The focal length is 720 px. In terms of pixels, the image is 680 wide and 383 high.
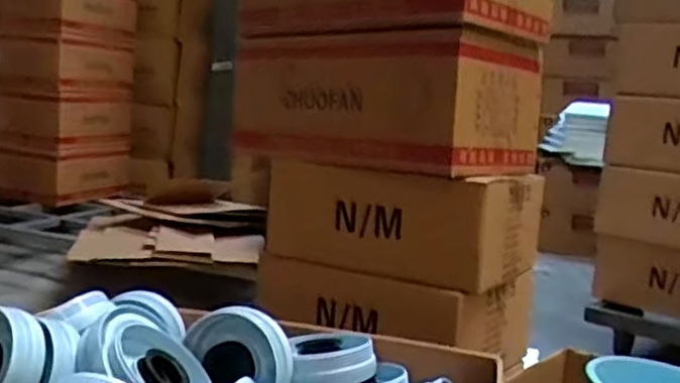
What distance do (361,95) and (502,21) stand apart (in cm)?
38.7

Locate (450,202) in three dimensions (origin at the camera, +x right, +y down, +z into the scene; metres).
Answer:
(0.259, 0.025, 1.676)

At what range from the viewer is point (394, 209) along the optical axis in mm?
1739

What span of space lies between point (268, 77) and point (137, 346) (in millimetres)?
1268

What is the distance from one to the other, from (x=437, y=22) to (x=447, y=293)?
2.041ft

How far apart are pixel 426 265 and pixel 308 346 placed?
2.880 feet

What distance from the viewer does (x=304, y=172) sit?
1.867 metres

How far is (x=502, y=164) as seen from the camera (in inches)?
71.41

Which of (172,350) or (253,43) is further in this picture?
(253,43)

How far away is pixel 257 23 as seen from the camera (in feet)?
6.382

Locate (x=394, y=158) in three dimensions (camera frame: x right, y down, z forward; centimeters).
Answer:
(13.1, -7.8, 170.8)

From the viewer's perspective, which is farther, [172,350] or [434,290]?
[434,290]

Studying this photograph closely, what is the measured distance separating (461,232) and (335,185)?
1.135ft

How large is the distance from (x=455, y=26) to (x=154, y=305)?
95.0 cm

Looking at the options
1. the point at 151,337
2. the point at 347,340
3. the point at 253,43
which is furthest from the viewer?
the point at 253,43

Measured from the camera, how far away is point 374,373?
85.6 centimetres

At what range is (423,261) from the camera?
1730 mm

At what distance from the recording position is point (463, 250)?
66.73 inches

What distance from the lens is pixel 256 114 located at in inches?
77.28

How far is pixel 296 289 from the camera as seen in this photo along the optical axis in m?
1.902

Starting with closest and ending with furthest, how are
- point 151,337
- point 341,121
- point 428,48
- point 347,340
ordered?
point 151,337, point 347,340, point 428,48, point 341,121

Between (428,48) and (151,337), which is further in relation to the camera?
(428,48)

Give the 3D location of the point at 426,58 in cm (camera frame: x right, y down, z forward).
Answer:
(19.5, -30.0, 161.8)
